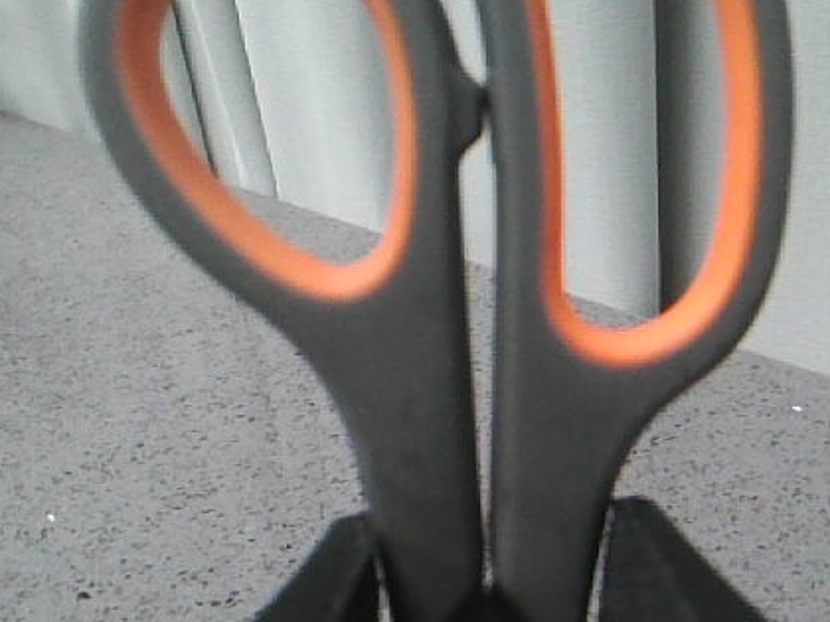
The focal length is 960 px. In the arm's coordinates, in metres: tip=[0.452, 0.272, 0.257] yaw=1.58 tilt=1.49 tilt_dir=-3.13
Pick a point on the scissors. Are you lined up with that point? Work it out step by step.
Scissors: pixel (455, 316)
Where the gripper would land if it went straight down: (505, 579)
Offset right in the picture ≈ -0.002 m
Offset up in the picture ≈ -0.008 m, after correcting for the viewing angle (in raw pixels, the point is above the landing spot)
Picture right, in the arm's axes = (cos(yaw), sin(yaw)) = (cos(1.58), sin(1.58)) = (-0.009, 1.000)
Picture up, in the arm's axes = (-sin(yaw), cos(yaw)) = (-1.000, -0.009)
Move = offset right · picture right + offset up · picture up = -0.002 · (-0.009, 1.000) + (-0.008) · (-1.000, -0.009) = (0.008, -0.002) m
New position = tip + move = (0.452, 0.272) + (0.008, -0.002) = (0.460, 0.270) m
Length of the move = √(0.008² + (-0.002)²) = 0.008 m
Lined up (within 0.02 m)? 0.008 < 0.02, so yes
